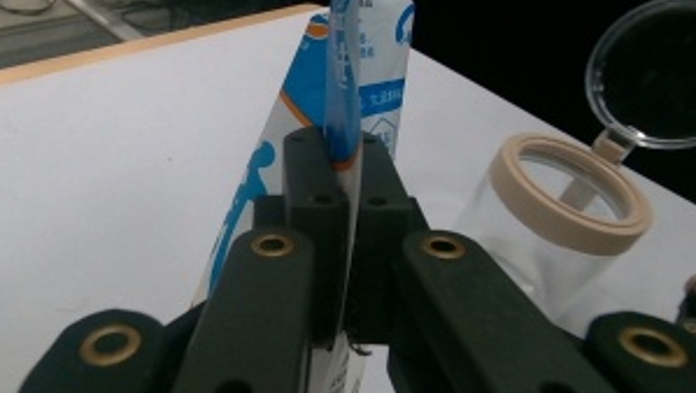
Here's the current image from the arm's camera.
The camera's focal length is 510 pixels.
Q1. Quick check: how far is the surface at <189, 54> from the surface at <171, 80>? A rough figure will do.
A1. Approx. 2 inches

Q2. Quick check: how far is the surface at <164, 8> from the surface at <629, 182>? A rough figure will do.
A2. Approx. 79 inches

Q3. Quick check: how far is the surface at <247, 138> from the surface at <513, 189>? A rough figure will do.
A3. Approx. 8 inches

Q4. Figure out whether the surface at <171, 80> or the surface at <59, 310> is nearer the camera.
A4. The surface at <59, 310>

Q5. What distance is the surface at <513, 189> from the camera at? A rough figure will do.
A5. Approx. 10 inches

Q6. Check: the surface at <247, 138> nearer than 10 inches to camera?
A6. Nope

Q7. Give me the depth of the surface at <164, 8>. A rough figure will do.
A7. Approx. 76 inches

